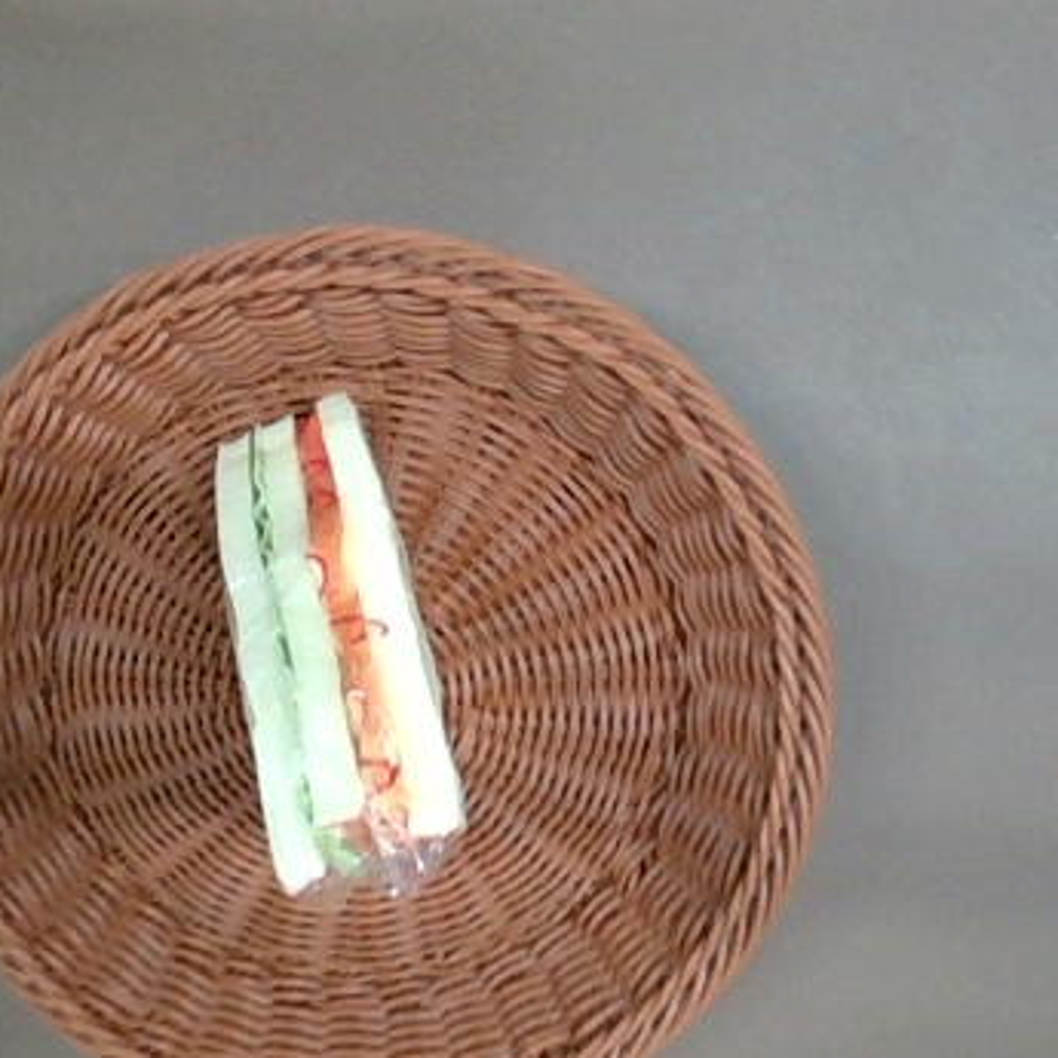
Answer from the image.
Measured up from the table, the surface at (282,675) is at 3.8 inches.
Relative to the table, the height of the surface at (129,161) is 0.0 inches.
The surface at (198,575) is 0.7 inches above the table.
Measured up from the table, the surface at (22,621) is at 0.8 inches.
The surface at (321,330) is 1.3 inches above the table.
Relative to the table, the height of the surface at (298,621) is 3.5 inches.
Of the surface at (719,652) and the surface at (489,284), the surface at (719,652) is lower.
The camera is 16.0 inches above the table.
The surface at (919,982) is 0.0 inches above the table.
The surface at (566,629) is 0.6 inches above the table.
